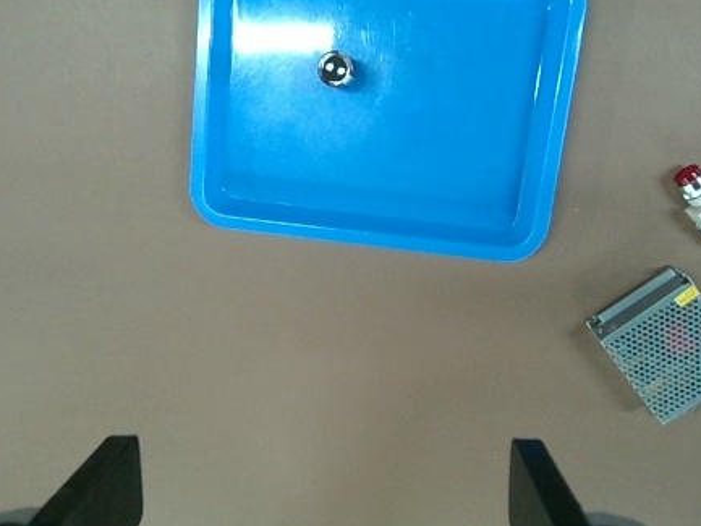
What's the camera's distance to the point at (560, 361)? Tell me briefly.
The point at (560, 361) sits 63.1 centimeters from the camera.
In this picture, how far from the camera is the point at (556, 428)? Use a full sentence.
Judging by eye, the point at (556, 428) is 65.0 centimeters from the camera.
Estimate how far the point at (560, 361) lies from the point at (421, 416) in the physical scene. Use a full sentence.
The vector from the point at (421, 416) to the point at (560, 361) has a length of 15.3 centimeters.
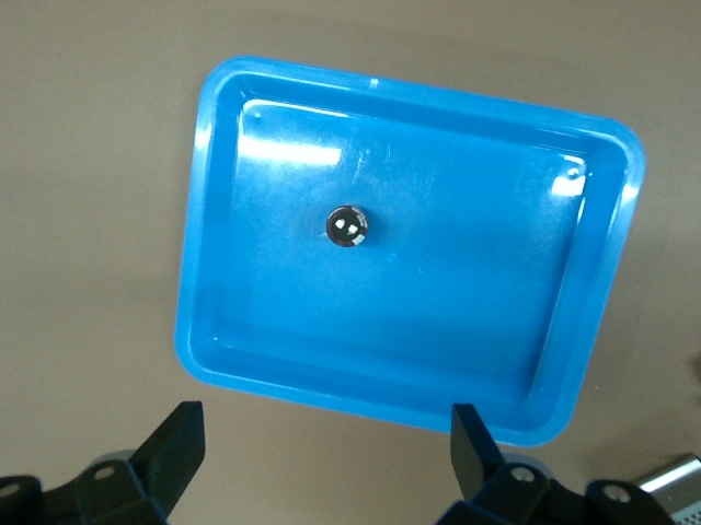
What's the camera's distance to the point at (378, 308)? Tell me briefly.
The point at (378, 308) sits 36.8 centimeters from the camera.
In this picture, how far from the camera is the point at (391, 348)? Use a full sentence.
Judging by eye, the point at (391, 348) is 37.3 centimeters from the camera.
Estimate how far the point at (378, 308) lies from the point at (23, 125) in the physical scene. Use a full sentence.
The vector from the point at (23, 125) to the point at (378, 308) has a length of 34.0 centimeters.
